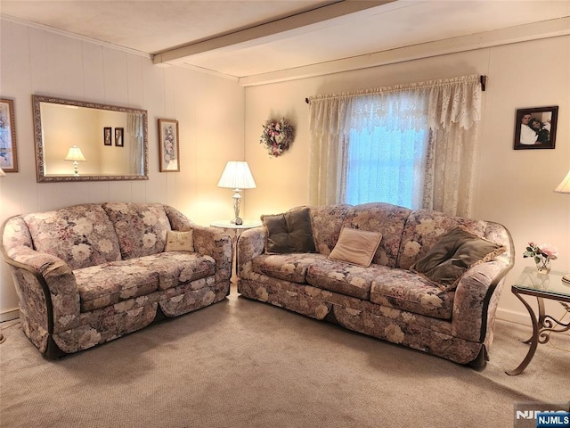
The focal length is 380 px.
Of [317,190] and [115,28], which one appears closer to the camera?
[115,28]

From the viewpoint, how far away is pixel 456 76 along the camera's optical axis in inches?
135

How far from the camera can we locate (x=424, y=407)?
2.12 metres

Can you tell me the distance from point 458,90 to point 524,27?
63 centimetres

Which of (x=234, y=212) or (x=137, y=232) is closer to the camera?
(x=137, y=232)

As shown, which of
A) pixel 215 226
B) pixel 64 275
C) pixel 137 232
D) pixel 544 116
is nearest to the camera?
pixel 64 275

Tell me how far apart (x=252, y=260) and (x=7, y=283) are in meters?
2.08

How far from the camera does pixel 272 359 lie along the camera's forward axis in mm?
2615

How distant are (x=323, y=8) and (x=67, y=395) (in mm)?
2977

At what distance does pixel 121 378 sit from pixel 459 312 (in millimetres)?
2194

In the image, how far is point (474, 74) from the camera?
10.9 feet

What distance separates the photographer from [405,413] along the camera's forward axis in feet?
6.79

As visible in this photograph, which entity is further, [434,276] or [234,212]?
[234,212]

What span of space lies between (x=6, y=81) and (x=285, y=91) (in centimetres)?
280

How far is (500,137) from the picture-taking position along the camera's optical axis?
3271 mm

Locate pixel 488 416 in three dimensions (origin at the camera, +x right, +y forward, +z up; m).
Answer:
(1.09, 2.05, -1.09)

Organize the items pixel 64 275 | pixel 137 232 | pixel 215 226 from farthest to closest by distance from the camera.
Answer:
pixel 215 226
pixel 137 232
pixel 64 275

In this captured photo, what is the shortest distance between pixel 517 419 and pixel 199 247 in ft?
9.18

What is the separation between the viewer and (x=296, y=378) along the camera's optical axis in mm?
2393

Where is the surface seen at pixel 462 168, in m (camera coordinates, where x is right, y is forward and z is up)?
(1.61, 3.46, 0.42)

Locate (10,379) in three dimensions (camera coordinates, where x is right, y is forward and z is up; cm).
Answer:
(-167, 231, -100)

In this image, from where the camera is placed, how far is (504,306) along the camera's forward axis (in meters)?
3.36

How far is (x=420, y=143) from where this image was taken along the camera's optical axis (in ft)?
12.0
